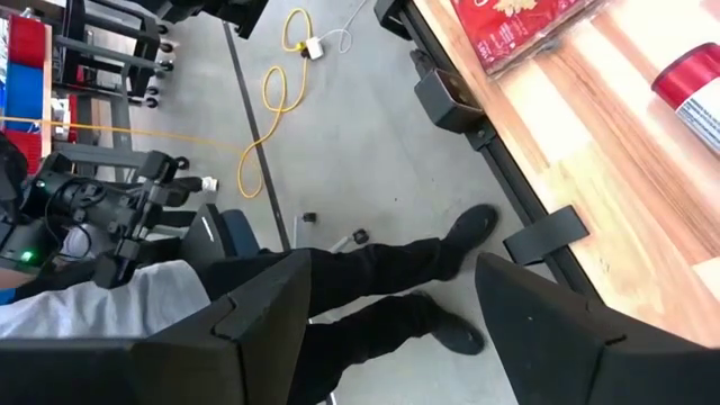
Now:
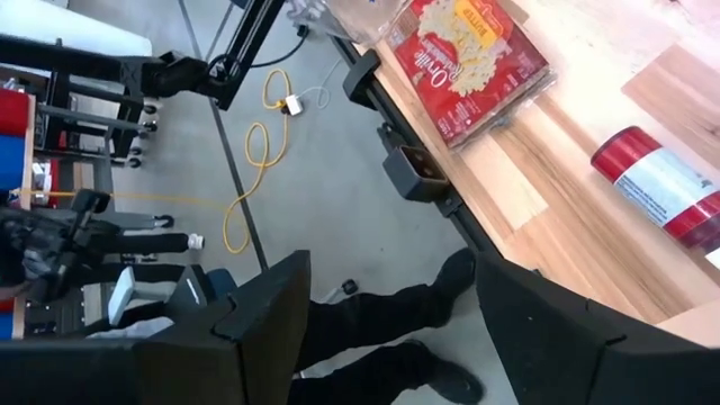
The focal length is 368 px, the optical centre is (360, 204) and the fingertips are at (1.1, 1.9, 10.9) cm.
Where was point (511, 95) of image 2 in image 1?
[565, 13]
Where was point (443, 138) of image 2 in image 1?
[482, 64]
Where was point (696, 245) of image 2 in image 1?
out of view
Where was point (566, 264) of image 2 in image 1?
[605, 202]
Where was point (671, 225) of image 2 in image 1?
out of view
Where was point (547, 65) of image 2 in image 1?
out of view
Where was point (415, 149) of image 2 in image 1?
[450, 74]
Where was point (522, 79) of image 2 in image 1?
out of view
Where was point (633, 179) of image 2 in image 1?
[702, 102]
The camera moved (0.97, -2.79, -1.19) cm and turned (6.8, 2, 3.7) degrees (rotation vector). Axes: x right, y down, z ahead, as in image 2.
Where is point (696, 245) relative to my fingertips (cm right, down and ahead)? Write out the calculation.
In image 1: out of view, so can't triangulate
Estimated depth ≈ 20.5 cm
Right of the camera ≈ 19.0 cm
Down from the camera ≈ 2.3 cm
From the fingertips = (right, down, depth) - fingertips = (19.0, 2.3, 20.5) - (1.1, 1.9, 10.9) = (17.9, 0.4, 9.6) cm
Would closing now pinch that exact spot? no
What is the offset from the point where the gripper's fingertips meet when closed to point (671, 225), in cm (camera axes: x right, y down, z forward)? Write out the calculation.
In image 1: out of view, so can't triangulate
Estimated depth ≈ 21.2 cm
Right of the camera ≈ 18.2 cm
Down from the camera ≈ 1.2 cm
From the fingertips = (right, down, depth) - fingertips = (18.2, 1.2, 21.2) - (1.1, 1.9, 10.9) = (17.1, -0.7, 10.3) cm
Would closing now pinch that exact spot? no
